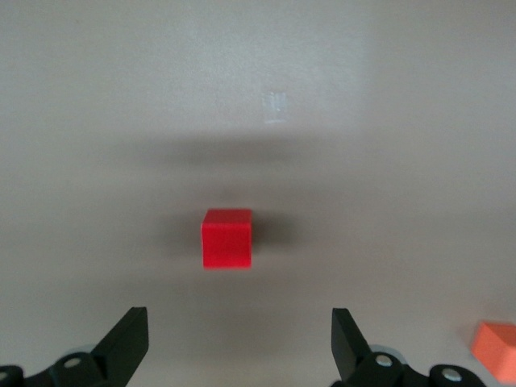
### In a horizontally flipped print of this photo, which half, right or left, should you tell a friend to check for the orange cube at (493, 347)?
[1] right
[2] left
2

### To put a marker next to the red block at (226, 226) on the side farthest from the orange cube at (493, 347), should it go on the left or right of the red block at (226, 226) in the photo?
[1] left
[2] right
1

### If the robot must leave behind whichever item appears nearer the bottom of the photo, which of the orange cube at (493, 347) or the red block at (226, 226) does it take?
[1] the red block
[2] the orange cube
1

